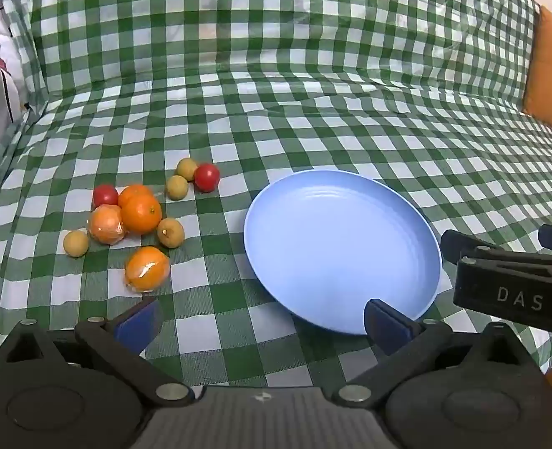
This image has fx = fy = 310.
depth gap pixel (492, 187) vs pixel (192, 444) - 15.1in.
camera-nearest of pixel (254, 326) and pixel (473, 226) - Pixel (254, 326).
pixel (233, 270)-pixel (462, 68) closer to camera - Pixel (233, 270).
pixel (101, 10) z distance from camera - 15.3in.
line length pixel (254, 326) to pixel (101, 10) - 22.3in.
